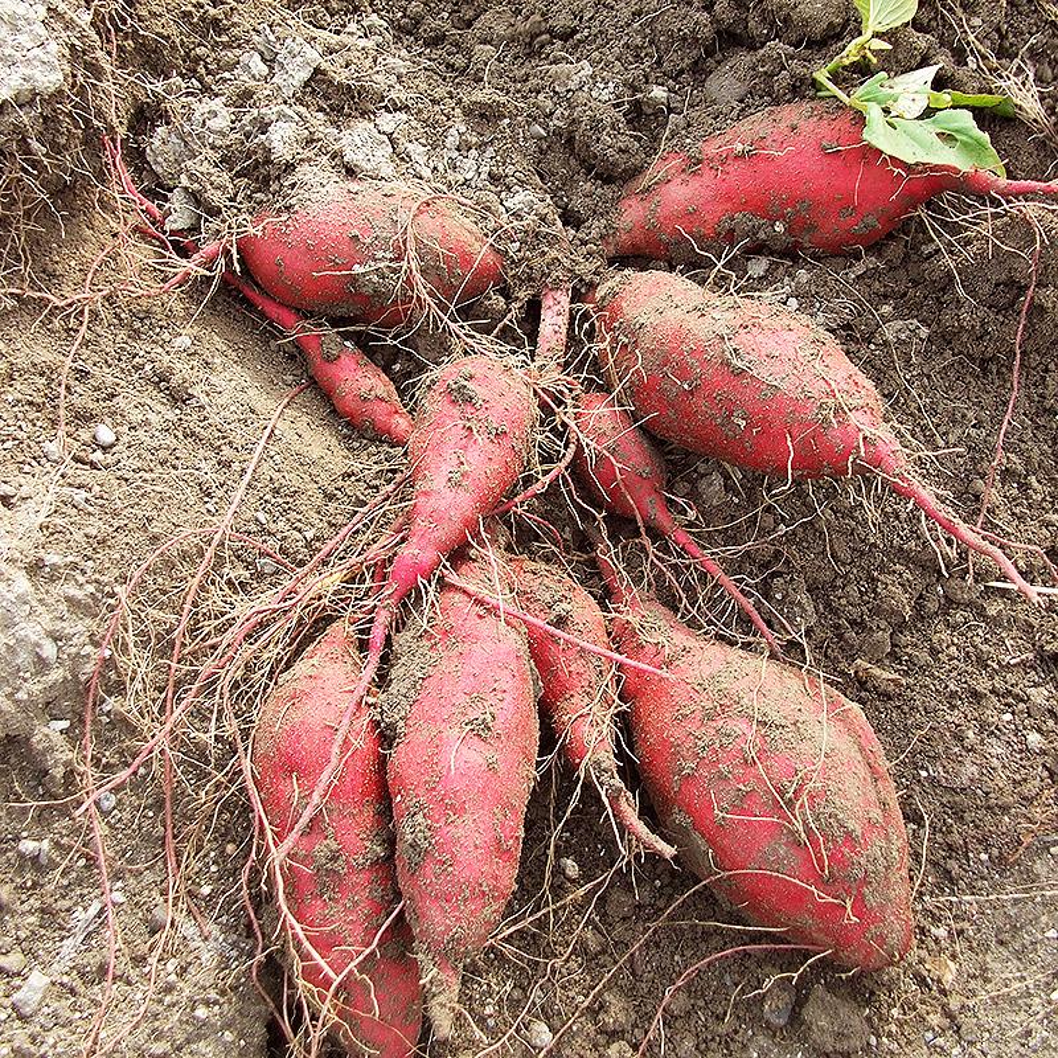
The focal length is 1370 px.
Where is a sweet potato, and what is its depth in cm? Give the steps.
Pixel: (447, 491)
Edge pixels: (300, 824), (503, 364)
Size in pixels = sqrt((503 - 300)^2 + (824 - 364)^2) = 503 px
True size ≈ 19.2 cm
Distance from the camera = focal length * true size / size in pixels = 1370 * 19.2 / 503 = 52.3 cm
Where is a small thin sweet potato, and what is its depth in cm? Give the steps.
Pixel: (577, 685)
Edge pixels: (527, 558), (659, 854)
Size in pixels = sqrt((659 - 527)^2 + (854 - 558)^2) = 324 px
True size ≈ 12.2 cm
Distance from the camera = focal length * true size / size in pixels = 1370 * 12.2 / 324 = 51.6 cm
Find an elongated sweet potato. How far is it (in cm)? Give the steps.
Pixel: (459, 780)
Edge pixels: (443, 1038), (467, 562)
Size in pixels = sqrt((467 - 443)^2 + (1038 - 562)^2) = 477 px
True size ≈ 16.5 cm
Distance from the camera = focal length * true size / size in pixels = 1370 * 16.5 / 477 = 47.4 cm
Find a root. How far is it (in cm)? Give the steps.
Pixel: (1015, 373)
Edge pixels: (977, 529), (1038, 222)
Size in pixels = sqrt((1038 - 977)^2 + (529 - 222)^2) = 313 px
True size ≈ 12.4 cm
Distance from the camera = focal length * true size / size in pixels = 1370 * 12.4 / 313 = 54.3 cm
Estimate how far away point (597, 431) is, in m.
0.542
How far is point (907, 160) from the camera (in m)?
0.528
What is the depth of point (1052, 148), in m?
0.556
